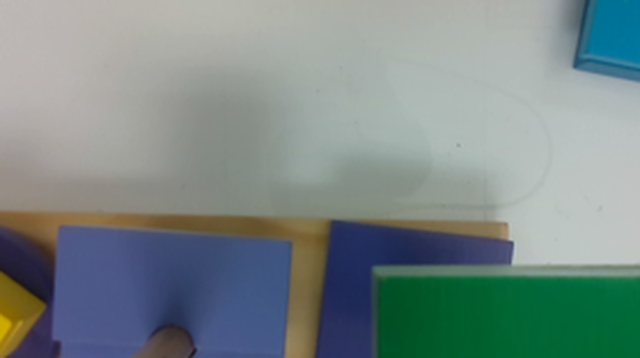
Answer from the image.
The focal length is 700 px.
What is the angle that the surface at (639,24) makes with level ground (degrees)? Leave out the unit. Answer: 3
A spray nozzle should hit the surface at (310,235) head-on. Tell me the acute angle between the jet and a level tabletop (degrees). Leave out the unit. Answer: 73
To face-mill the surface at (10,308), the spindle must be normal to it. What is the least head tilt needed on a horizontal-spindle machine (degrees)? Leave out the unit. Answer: 8
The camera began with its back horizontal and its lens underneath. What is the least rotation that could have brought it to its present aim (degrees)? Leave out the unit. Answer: 3
